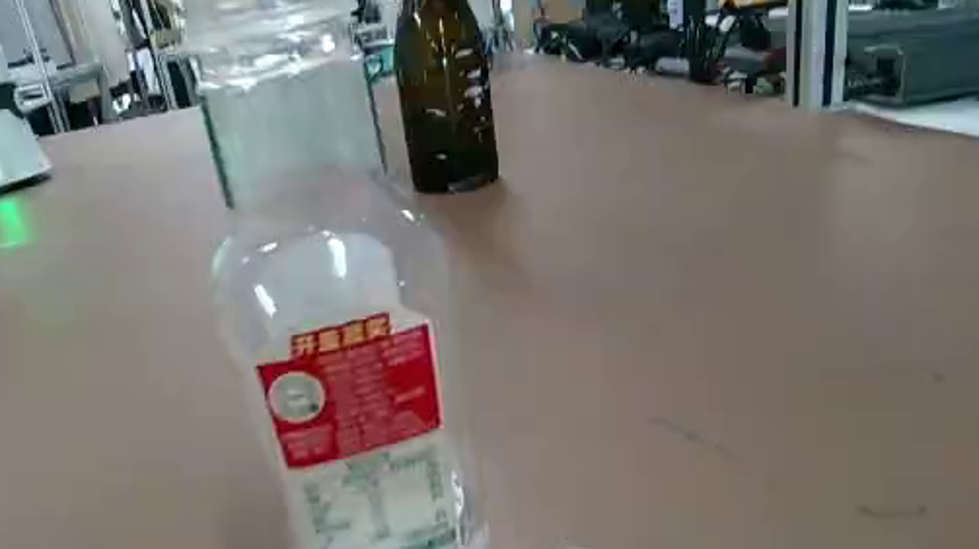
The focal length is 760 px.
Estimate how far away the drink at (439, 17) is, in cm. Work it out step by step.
Actual span ≈ 6.7 cm
Opposite edges: (398, 22), (471, 14)
Apparent span = √((471 - 398)² + (22 - 14)²) = 73 px
Distance from the camera = focal length × actual span / apparent span = 760 × 6.7 / 73 = 69.8 cm
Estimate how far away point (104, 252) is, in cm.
72.1
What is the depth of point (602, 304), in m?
0.437
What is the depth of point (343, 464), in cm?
18.7
